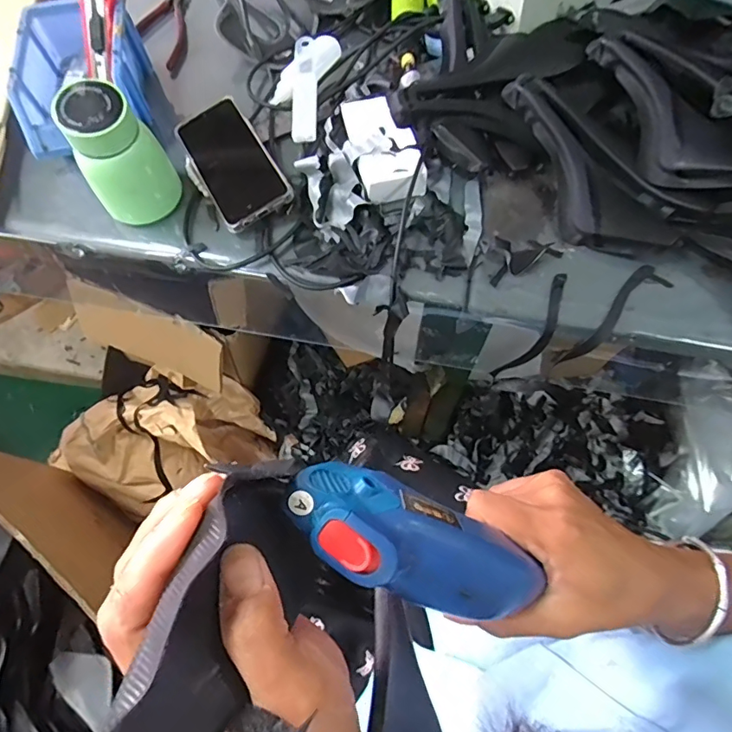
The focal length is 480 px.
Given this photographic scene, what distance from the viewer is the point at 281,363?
107.2 centimetres

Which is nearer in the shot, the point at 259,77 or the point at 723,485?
the point at 259,77

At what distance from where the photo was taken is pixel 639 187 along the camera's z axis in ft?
1.664

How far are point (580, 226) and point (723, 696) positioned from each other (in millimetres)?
402

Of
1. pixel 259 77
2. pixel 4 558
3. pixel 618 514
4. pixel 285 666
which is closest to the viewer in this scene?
pixel 285 666

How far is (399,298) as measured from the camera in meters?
0.481

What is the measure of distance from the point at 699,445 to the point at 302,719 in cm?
122.1

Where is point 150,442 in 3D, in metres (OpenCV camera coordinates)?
(-0.456, 0.163, 1.025)

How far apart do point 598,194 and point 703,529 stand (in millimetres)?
965

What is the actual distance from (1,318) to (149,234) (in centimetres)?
98.7

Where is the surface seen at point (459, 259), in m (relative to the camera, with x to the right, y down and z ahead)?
(0.093, -0.107, 0.485)

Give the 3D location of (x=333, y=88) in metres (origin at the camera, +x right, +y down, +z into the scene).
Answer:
(-0.039, -0.331, 0.579)

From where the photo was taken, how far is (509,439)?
3.548 ft

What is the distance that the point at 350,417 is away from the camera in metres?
1.090

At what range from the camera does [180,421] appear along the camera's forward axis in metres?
0.914

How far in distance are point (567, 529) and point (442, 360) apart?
1.432 feet

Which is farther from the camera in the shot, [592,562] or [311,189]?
[311,189]

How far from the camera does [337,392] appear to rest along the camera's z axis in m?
1.074

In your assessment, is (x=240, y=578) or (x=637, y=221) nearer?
(x=240, y=578)

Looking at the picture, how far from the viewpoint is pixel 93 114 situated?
42.6 centimetres

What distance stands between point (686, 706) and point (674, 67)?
0.570 m

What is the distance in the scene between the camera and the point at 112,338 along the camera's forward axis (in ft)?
3.199

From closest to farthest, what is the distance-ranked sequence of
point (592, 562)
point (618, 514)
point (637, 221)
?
point (592, 562) < point (637, 221) < point (618, 514)
